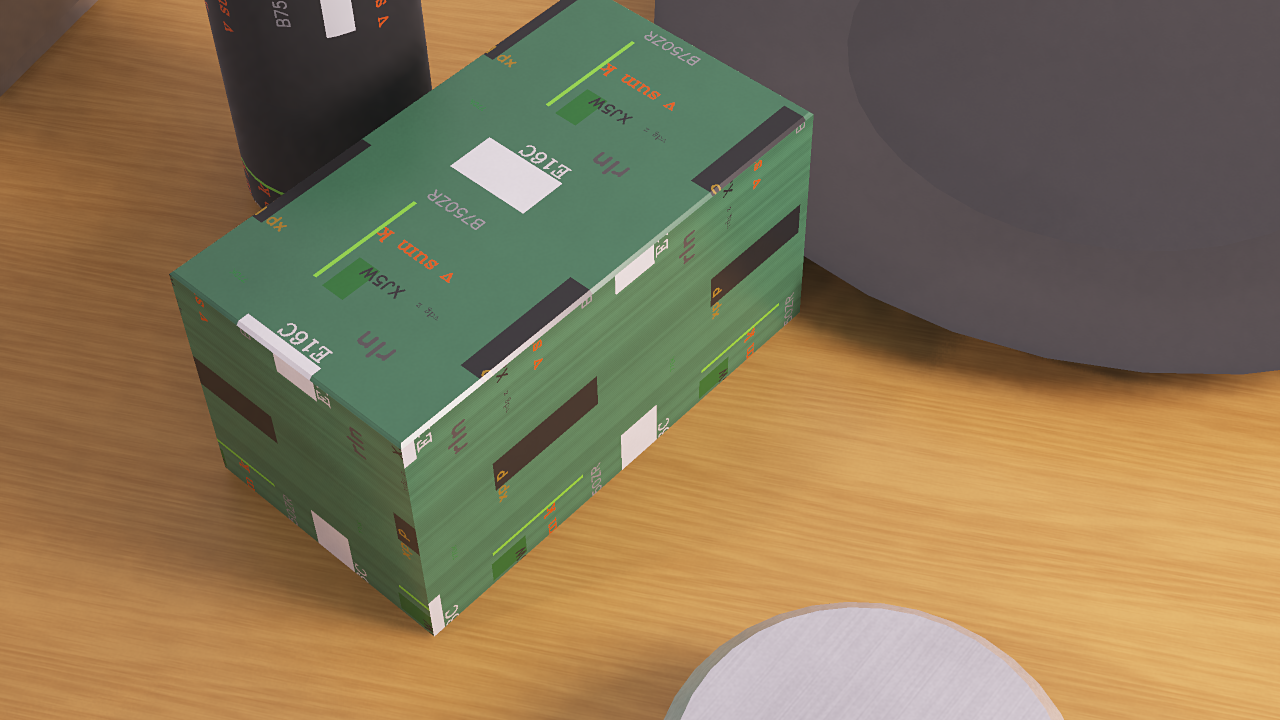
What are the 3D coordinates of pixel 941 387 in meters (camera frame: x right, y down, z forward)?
(0.075, 0.007, 0.483)

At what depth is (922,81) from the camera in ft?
1.808

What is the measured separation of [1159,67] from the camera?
553 mm

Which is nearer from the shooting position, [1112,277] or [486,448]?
[486,448]

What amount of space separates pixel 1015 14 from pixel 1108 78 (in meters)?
0.037

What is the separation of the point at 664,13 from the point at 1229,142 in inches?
6.30

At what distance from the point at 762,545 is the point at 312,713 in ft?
0.359

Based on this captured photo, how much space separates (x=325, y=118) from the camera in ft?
1.588

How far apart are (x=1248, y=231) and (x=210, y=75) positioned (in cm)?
29.4

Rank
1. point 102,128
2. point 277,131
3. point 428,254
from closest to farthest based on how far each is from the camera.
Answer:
point 428,254
point 277,131
point 102,128

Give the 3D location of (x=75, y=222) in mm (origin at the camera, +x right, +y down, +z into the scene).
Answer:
(-153, -37, 525)

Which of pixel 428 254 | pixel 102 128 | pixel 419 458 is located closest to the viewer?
pixel 419 458

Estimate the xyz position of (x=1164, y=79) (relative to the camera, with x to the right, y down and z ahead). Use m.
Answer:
(0.149, -0.079, 0.550)

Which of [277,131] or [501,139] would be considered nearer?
[501,139]

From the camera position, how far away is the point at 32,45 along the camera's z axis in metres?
0.561

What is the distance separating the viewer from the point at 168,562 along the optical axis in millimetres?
452

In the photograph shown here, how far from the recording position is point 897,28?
566 mm

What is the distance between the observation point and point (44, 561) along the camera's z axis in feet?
1.485

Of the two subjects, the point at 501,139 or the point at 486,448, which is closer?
the point at 486,448

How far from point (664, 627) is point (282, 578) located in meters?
0.089

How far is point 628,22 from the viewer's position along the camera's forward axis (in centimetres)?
46.8

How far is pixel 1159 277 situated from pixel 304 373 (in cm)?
22.5

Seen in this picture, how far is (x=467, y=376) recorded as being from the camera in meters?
0.396
